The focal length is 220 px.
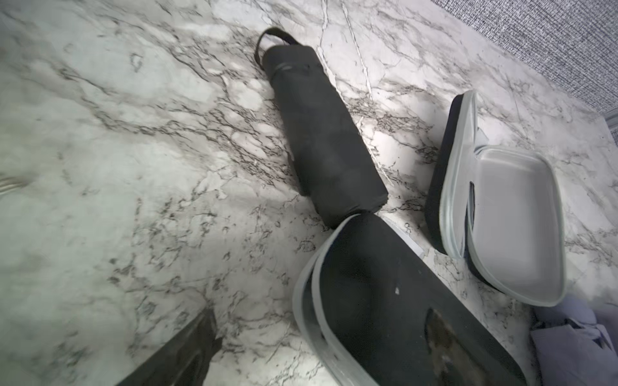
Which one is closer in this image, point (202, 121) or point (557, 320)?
point (202, 121)

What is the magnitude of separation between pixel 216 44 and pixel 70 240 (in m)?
0.173

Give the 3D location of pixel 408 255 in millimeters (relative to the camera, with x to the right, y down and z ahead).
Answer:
(66, 39, 154)

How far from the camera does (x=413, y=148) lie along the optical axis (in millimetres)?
247

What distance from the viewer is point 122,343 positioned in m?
0.114

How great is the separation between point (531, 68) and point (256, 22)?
1.923ft

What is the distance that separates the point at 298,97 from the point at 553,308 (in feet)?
1.006

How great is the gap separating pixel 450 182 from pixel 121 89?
0.834 ft

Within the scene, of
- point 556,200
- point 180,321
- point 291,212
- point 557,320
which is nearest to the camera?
point 180,321

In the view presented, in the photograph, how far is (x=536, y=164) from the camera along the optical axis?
0.860 feet

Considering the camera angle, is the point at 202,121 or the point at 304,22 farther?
the point at 304,22

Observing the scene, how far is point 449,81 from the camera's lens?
31.9 centimetres

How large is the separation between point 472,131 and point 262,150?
234mm

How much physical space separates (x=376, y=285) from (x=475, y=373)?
0.070m

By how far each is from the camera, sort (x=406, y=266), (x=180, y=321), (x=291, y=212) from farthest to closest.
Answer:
1. (x=291, y=212)
2. (x=406, y=266)
3. (x=180, y=321)

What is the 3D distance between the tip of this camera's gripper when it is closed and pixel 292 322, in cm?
6.2

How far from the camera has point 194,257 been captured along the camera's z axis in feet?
0.452

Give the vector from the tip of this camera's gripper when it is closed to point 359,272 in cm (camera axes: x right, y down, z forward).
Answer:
(2.6, -0.8, 3.3)

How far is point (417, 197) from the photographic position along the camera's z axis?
226 mm

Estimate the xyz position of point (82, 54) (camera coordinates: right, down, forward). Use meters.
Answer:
(-0.161, -0.092, 0.149)

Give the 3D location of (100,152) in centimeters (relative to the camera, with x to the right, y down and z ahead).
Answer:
(-13.5, -2.6, 13.6)

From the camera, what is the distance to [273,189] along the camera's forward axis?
171mm

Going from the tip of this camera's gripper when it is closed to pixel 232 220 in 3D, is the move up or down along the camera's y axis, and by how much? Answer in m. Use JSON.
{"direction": "up", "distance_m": 0.035}

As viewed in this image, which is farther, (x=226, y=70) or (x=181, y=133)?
(x=226, y=70)

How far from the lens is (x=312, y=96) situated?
0.174m

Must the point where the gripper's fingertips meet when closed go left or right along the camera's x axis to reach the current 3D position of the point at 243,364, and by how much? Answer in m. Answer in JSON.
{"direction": "left", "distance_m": 0.044}

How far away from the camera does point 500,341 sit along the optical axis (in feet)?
0.685
